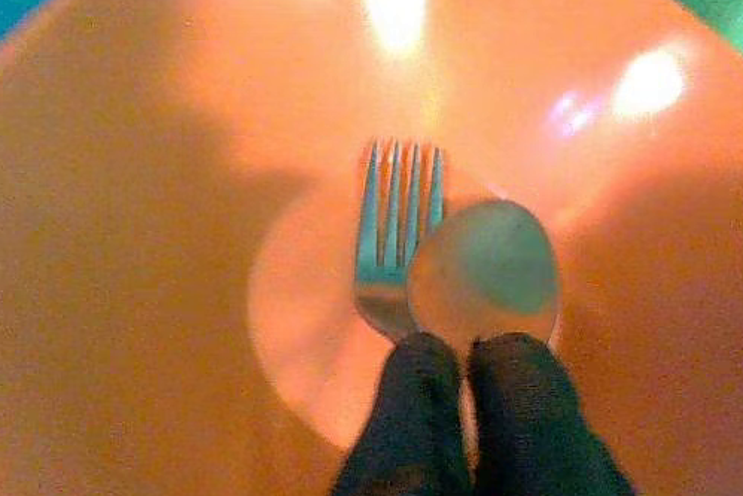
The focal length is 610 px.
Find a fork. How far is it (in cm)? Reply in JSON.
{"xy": [384, 249], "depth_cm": 16.1}
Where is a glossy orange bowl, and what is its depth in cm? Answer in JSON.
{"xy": [216, 256], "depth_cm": 15.0}
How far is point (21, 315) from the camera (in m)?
0.115
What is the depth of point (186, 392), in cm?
14.0
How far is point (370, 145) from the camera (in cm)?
16.2
